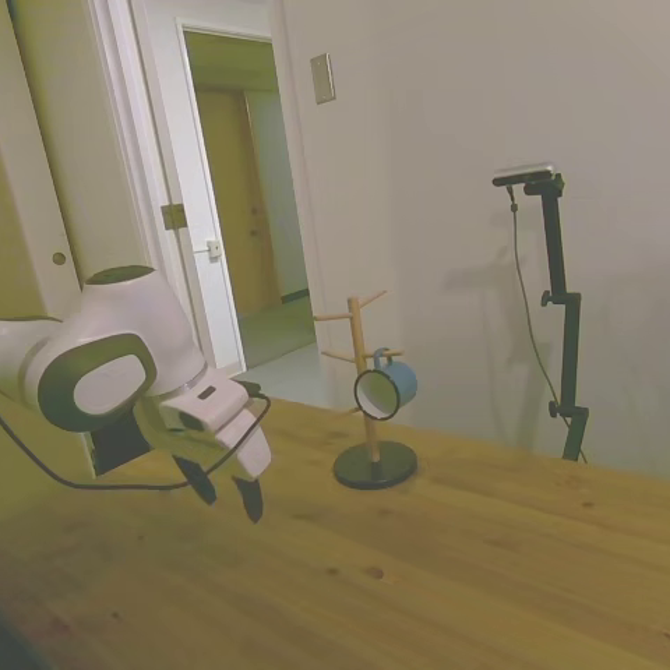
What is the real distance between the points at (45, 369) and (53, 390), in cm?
2.2
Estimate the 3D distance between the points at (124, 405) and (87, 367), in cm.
5.3
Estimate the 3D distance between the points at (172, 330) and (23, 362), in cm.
14.1
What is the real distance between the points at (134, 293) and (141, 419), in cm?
21.8
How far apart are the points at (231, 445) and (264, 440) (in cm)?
4.3
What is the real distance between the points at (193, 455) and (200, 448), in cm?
2.7
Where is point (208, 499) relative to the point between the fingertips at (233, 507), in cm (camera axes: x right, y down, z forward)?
-3.7, -0.7, 1.5
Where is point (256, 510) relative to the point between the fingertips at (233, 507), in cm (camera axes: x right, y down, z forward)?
3.6, -0.8, -3.8
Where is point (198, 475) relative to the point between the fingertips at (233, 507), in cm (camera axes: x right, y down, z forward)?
-4.6, -4.3, -0.2
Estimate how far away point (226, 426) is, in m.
0.597
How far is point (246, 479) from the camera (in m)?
0.657
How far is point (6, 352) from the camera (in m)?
0.556
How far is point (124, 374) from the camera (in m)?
0.525
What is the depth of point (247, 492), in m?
0.665
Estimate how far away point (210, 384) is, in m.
0.615
